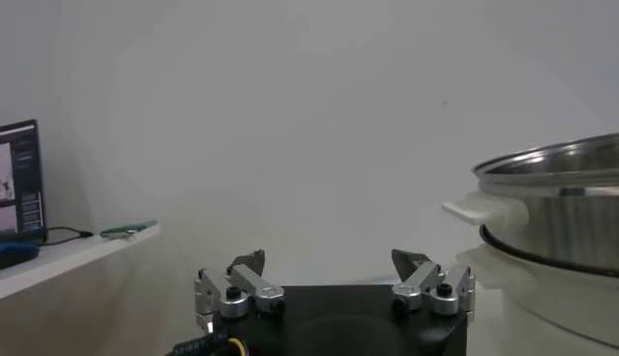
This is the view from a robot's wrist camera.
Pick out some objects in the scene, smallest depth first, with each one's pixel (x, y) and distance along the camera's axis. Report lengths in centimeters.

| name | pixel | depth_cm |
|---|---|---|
| white electric cooking pot | [550, 214] | 23.6 |
| black laptop | [22, 218] | 62.4 |

